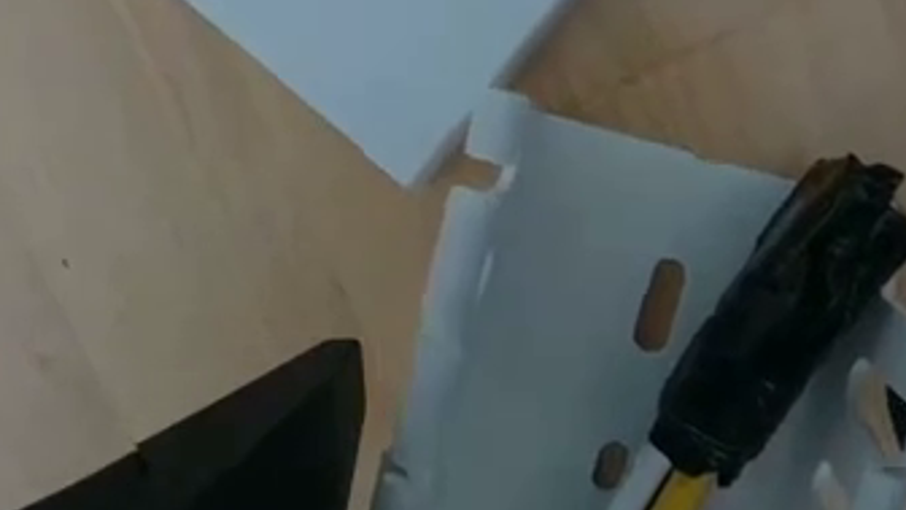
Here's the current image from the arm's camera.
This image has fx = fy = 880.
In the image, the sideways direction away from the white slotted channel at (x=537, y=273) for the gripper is right.
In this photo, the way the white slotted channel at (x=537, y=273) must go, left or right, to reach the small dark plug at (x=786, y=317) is right.
